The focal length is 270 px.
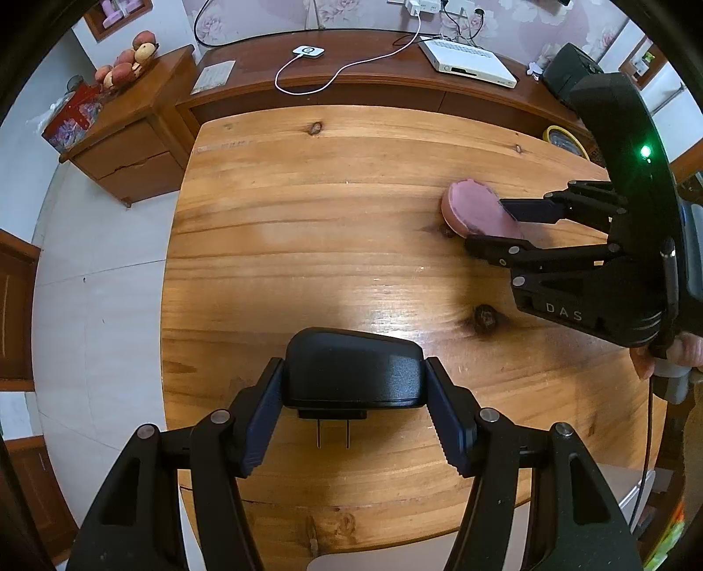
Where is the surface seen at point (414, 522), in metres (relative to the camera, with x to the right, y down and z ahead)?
(0.045, 0.165, 0.140)

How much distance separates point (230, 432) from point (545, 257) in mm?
158

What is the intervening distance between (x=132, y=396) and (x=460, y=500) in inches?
43.22

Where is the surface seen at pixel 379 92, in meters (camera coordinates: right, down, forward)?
(0.084, -0.621, 0.663)

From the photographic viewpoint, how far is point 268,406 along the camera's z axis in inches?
3.27

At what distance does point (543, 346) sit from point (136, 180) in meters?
1.20

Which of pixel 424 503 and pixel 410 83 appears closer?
pixel 424 503

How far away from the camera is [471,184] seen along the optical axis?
0.18 meters

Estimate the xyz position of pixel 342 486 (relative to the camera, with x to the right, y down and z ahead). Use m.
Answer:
(-0.007, 0.126, 0.144)

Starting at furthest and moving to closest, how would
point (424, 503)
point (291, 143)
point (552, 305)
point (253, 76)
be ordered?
point (253, 76) > point (291, 143) > point (424, 503) > point (552, 305)

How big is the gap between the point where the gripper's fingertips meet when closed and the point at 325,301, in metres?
0.05

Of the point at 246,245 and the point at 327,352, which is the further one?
the point at 246,245

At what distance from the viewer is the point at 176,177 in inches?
30.78

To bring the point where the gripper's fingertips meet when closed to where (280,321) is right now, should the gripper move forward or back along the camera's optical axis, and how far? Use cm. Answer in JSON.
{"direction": "forward", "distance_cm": 3.2}

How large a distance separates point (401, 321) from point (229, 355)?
11.2 centimetres

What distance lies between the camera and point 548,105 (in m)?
0.65

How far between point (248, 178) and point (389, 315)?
5.67 inches

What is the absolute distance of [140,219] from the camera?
2.762ft

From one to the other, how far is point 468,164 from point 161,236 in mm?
1054

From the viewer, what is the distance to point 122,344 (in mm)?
743

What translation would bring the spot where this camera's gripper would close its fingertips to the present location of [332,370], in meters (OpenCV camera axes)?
(-0.007, -0.006, -0.031)

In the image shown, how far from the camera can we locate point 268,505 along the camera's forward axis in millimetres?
137

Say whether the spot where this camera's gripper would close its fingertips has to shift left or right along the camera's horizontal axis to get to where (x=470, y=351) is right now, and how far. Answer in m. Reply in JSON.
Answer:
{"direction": "right", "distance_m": 0.080}

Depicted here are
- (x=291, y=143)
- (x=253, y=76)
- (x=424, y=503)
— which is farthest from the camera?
(x=253, y=76)

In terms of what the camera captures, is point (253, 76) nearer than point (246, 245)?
No

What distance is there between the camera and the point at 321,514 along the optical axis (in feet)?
0.45

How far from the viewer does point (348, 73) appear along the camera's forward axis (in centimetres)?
58.3
